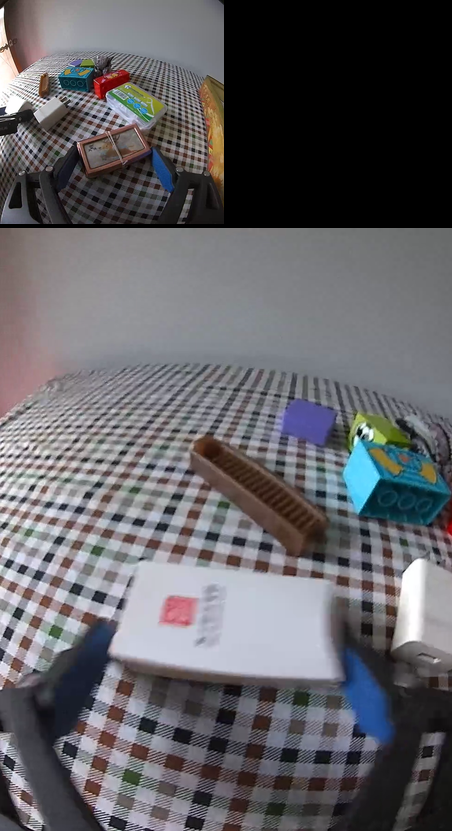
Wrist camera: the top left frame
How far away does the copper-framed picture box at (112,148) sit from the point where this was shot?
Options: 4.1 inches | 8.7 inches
4.1 inches
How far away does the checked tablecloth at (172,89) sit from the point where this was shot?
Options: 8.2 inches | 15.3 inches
8.2 inches
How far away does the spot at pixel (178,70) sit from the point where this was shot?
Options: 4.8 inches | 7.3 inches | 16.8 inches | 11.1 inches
11.1 inches
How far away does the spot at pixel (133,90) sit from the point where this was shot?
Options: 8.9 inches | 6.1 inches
6.1 inches
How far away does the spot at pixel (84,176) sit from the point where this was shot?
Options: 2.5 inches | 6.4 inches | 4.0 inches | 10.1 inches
4.0 inches
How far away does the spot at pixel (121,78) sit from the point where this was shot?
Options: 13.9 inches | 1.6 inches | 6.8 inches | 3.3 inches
6.8 inches
